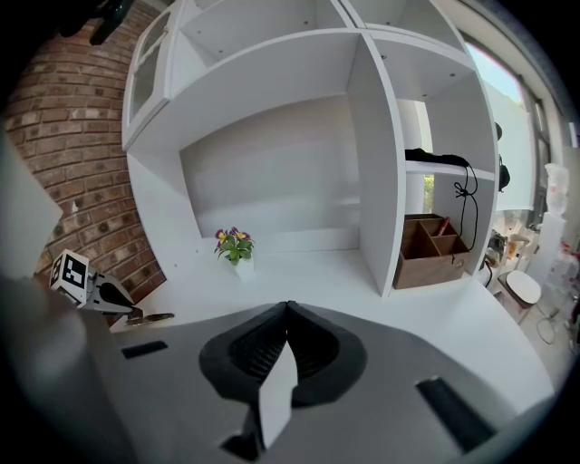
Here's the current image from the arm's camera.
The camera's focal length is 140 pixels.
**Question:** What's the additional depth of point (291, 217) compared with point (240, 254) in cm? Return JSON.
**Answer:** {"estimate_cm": 21.3}

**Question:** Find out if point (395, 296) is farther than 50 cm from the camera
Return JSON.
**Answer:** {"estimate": false}

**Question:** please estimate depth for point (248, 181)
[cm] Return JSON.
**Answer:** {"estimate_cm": 53.8}

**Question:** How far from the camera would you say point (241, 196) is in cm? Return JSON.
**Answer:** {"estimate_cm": 56.8}

